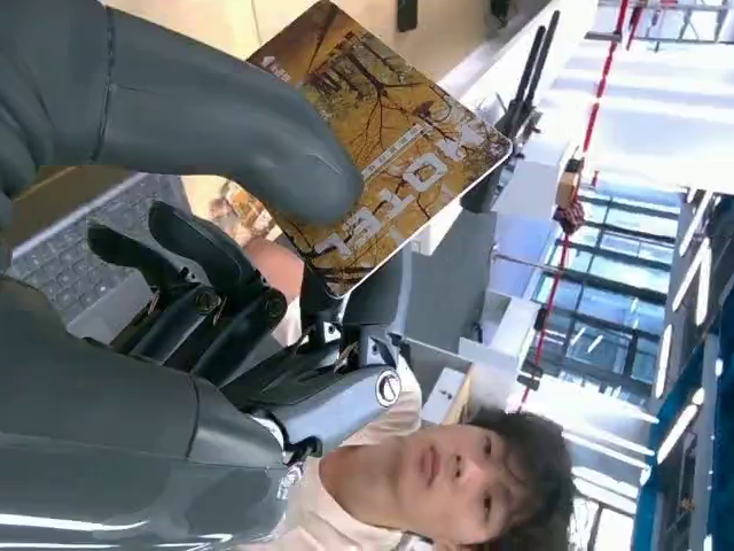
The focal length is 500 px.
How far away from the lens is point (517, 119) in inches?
31.09

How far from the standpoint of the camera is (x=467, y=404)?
360.9cm

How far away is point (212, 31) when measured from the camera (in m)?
0.623

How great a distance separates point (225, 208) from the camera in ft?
2.289

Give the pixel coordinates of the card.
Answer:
(395,150)
